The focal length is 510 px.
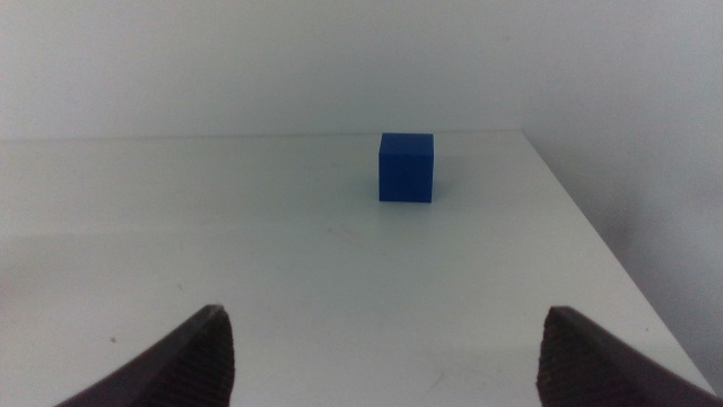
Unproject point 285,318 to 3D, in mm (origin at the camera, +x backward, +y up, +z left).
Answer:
(-351, -77, 47)

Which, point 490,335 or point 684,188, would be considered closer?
point 490,335

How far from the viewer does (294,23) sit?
590 millimetres

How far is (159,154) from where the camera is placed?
0.609 m

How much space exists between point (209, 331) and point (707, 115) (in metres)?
0.569

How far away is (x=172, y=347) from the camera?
9.3 cm

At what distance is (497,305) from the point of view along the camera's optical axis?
1.171 ft

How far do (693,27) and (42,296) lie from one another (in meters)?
0.645

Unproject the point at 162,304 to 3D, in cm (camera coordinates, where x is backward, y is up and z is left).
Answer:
(-36.8, -7.1, 13.8)

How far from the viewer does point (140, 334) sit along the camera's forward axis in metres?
0.342

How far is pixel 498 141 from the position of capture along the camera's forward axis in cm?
61.6

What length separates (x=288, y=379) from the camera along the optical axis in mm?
304

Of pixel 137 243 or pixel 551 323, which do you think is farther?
pixel 137 243

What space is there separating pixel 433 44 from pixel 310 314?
380 mm

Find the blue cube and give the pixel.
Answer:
(406, 166)

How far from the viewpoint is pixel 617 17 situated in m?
0.579

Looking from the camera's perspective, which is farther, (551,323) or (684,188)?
(684,188)

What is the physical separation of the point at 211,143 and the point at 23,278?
0.932ft
